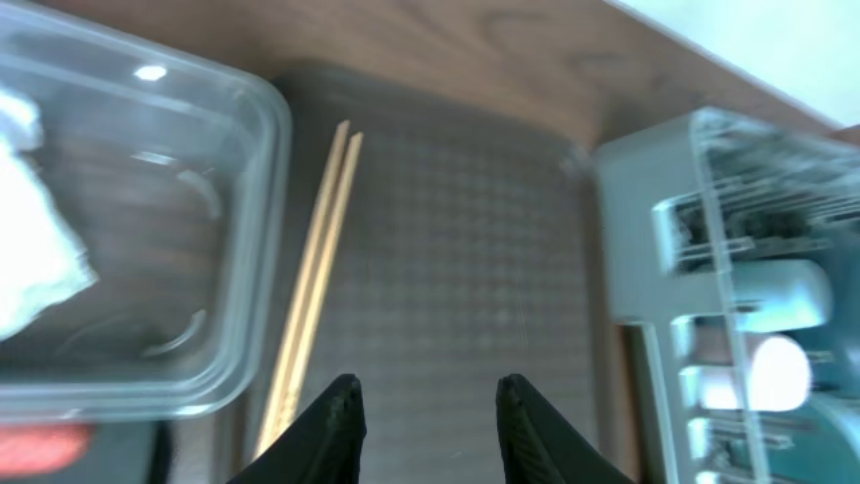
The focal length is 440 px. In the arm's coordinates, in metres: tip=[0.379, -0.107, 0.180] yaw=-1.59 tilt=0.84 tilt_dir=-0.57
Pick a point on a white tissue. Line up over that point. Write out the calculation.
White tissue: at (34, 242)
Spot straight below the gripper: (270, 362)
Gap right in the picture: about -0.110 m
Gap up in the picture: about 0.054 m
Picture right, in the arm's axes = (cos(yaw), sin(yaw)) = (cos(-1.59), sin(-1.59)) = (-0.019, -1.000)
Picture up, in the arm's axes = (-sin(yaw), cos(yaw)) = (1.000, -0.019)
Move = gap right * picture right + gap up * picture up = -0.110 * (-0.019, -1.000) + 0.054 * (1.000, -0.019) = (0.056, 0.109) m
Goal = tip + move = (0.379, -0.107) + (0.056, 0.109) = (0.435, 0.002) m
Distance to move = sqrt(0.056^2 + 0.109^2) = 0.123 m
Lined up before the move (within 0.02 m)? 0.123 >= 0.02, so no
